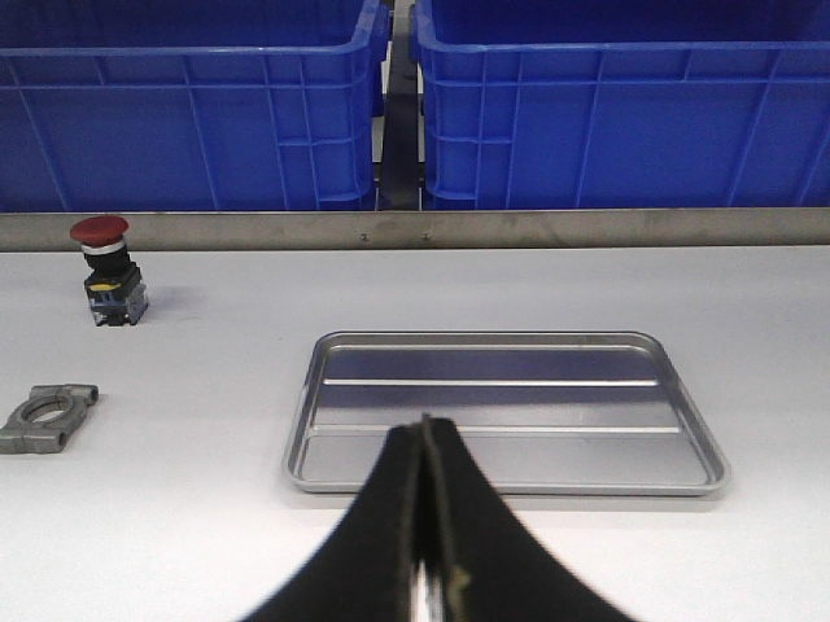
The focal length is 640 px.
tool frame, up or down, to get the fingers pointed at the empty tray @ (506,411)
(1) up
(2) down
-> 2
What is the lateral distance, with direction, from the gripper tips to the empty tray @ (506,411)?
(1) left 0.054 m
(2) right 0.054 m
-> 2
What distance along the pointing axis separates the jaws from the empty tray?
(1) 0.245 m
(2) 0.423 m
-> 1
